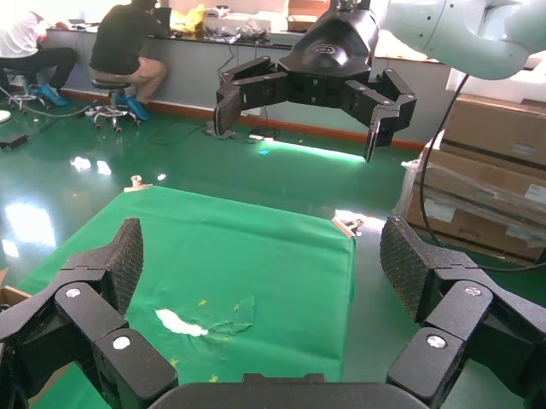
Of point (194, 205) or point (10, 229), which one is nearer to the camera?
point (194, 205)

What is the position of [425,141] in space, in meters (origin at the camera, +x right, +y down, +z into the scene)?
(1.211, -0.510, 3.100)

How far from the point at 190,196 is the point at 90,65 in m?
2.768

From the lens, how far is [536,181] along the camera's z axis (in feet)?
5.712

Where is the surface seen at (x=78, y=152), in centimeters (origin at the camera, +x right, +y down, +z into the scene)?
(-157.2, -42.5, 286.8)

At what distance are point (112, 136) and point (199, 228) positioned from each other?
272.4 cm

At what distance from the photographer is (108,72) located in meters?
3.049

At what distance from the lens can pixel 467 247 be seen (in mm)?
2018

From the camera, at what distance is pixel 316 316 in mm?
655

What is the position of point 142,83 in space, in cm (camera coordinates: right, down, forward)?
(-118.5, -110.5, 328.2)

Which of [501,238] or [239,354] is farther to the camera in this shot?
[501,238]

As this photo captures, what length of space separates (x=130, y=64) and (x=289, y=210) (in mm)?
1956

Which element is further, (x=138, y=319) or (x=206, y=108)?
(x=206, y=108)

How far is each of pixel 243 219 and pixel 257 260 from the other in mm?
141

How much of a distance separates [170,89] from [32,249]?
2176 millimetres

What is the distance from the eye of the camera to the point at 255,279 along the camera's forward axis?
0.714 meters

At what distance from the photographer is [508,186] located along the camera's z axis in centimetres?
179.6

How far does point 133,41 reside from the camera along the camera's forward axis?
9.909ft

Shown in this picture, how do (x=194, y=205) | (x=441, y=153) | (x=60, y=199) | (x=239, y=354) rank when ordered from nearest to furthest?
(x=239, y=354)
(x=194, y=205)
(x=441, y=153)
(x=60, y=199)

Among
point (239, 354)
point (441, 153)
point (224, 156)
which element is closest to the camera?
point (239, 354)

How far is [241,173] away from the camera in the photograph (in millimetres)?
2724

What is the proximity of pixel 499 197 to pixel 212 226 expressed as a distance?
1557 millimetres

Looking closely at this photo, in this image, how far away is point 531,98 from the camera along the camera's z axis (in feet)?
5.786
